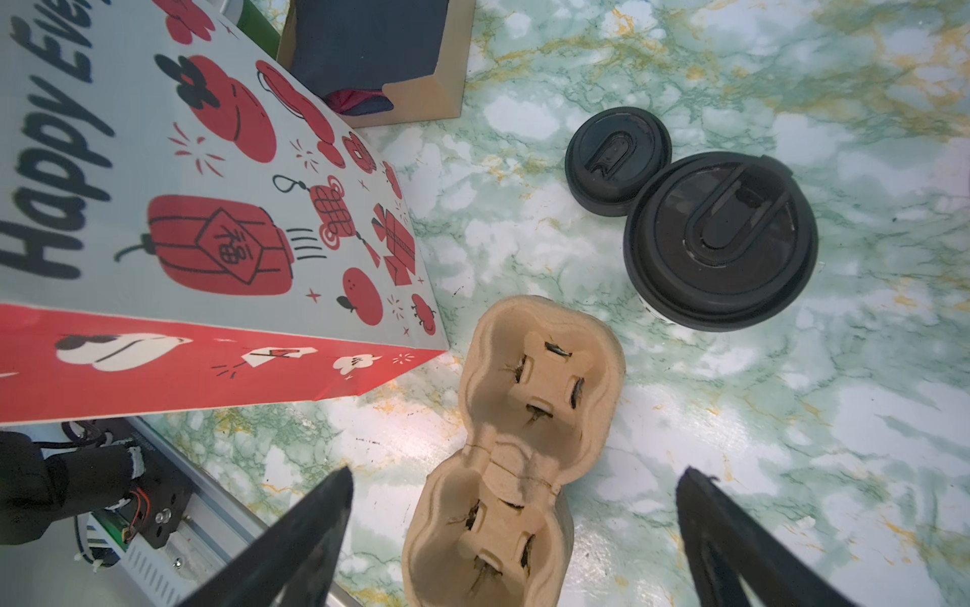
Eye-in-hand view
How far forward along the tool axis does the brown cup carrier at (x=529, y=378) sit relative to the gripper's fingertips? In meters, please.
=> 0.148 meters ahead.
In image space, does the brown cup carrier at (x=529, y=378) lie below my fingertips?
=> No.
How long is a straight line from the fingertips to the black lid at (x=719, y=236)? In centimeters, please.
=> roughly 14.5 centimeters
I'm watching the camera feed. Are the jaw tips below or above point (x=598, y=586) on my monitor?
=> In the image, the jaw tips are above point (x=598, y=586).
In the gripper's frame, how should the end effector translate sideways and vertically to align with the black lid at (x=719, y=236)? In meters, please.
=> In gripper coordinates, pointing the fingers straight at the black lid at (x=719, y=236) calls for a shift of 0.102 meters right and 0.039 meters up.
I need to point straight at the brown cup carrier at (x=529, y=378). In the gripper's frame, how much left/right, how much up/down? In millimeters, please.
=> It's 19 millimeters right and 83 millimeters down in the gripper's frame.
